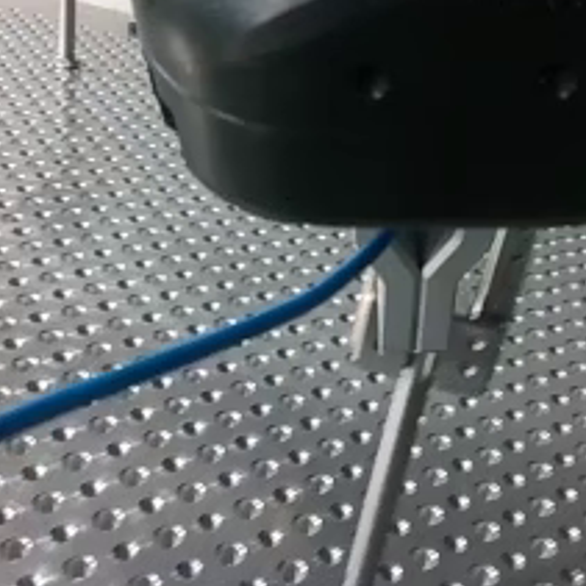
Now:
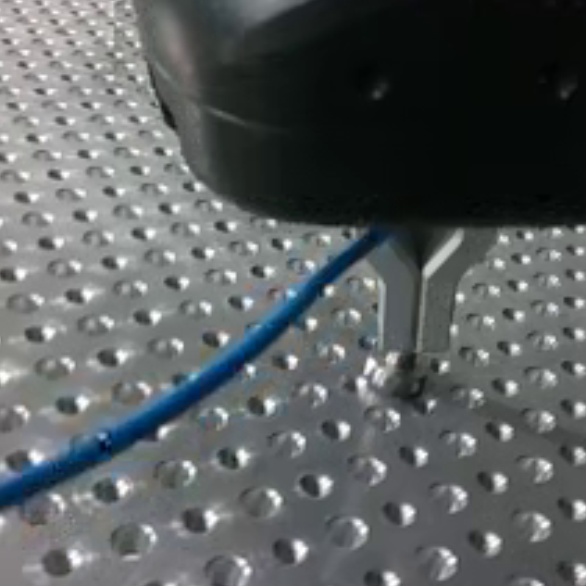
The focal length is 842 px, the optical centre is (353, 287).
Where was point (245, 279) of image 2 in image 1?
[191, 537]
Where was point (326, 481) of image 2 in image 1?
out of view
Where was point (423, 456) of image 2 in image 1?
out of view
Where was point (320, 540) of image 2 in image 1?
out of view
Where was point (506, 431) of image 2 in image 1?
out of view
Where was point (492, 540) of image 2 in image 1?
out of view
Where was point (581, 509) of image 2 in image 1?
out of view
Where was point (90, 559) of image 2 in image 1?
out of view
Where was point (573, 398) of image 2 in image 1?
out of view
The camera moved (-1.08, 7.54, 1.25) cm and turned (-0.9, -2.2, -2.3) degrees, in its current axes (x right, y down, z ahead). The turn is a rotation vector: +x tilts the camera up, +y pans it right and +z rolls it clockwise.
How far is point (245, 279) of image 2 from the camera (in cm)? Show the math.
In image 1: (191, 537)
Lens distortion: small
With the camera's turn undone = (191, 537) rotated by (0.9, 2.2, 2.3) degrees = (215, 515)
Parallax in y = 515 − 279 = 236 px
Pixels from centre = 515 − 287 = 228 px
Depth = (focal length × move down − pixels from centre × move ahead) ÷ parallax = (842 × 7.54 − 228 × 1.25) ÷ 236 = (6348.68 − 285) ÷ 236 = 6063.68 ÷ 236 = 25.7 cm
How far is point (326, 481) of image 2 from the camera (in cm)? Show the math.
In image 1: out of view, so can't triangulate
Depth ≈ 19.4 cm
